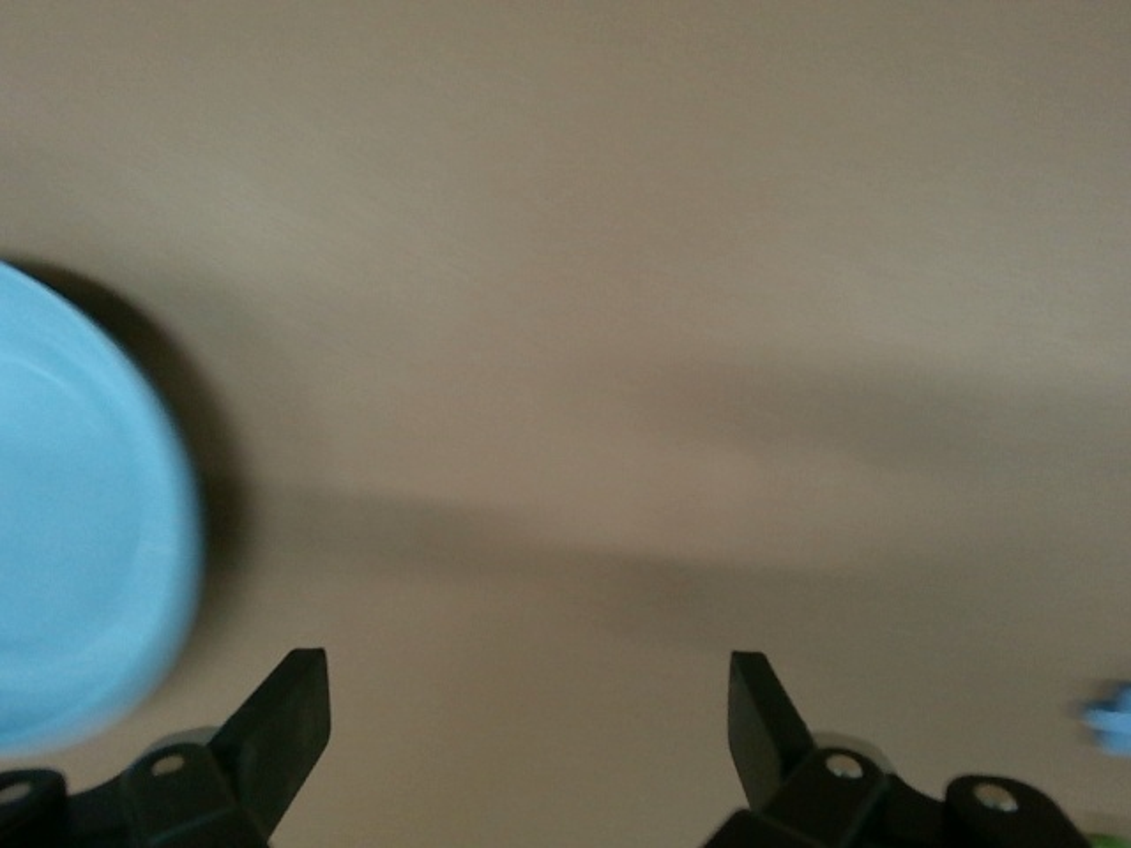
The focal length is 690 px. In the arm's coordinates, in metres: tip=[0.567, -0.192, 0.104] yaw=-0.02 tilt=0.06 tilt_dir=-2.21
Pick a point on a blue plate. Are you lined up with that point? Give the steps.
Blue plate: at (80, 530)
Where the gripper would land: (555, 549)
Offset right in the image ≈ -0.192 m
Offset up in the image ≈ 0.010 m
Image right, in the arm's axes = (cos(yaw), sin(yaw)) = (cos(-0.02), sin(-0.02)) = (1.000, -0.020)
Image up, in the arm's axes = (-sin(yaw), cos(yaw)) = (0.020, 1.000)
Move = offset right × image right + offset up × image up = -0.192 × (1.000, -0.020) + 0.010 × (0.020, 1.000) = (-0.192, 0.014) m
New position = tip + move = (0.567, -0.192) + (-0.192, 0.014) = (0.375, -0.178) m
Distance to move = √((-0.192)² + 0.014²) = 0.193 m
Lined up (within 0.02 m)? 0.193 ≥ 0.02, so no
